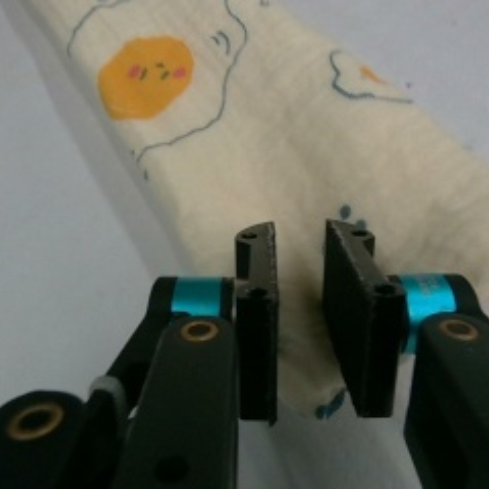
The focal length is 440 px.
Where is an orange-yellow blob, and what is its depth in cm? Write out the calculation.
Pixel: (145, 76)
Edge pixels: (98, 81), (189, 74)
Span in the image = sqrt((189 - 98)^2 + (81 - 74)^2) = 91 px
Real span ≈ 3.5 cm
Depth = focal length * real span / span in the image = 440 * 3.5 / 91 = 16.9 cm
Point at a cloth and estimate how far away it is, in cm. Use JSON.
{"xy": [267, 133], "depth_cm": 13.4}
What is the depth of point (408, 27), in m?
0.164
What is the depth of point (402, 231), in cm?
10.1
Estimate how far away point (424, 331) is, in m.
0.064
